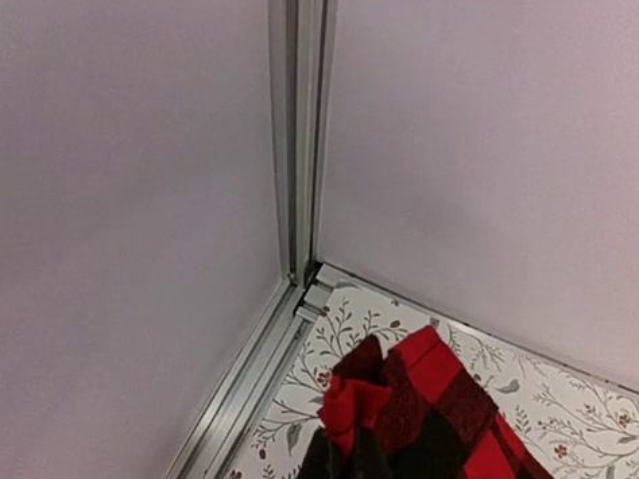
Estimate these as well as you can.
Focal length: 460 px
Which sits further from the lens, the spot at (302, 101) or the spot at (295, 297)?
spot at (295, 297)
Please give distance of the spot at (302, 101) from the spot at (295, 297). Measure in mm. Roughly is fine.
242
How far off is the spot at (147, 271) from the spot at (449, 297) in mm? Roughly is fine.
317
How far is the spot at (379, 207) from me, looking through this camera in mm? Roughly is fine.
395
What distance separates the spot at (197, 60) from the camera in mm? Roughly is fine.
203
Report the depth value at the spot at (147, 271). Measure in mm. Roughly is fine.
242
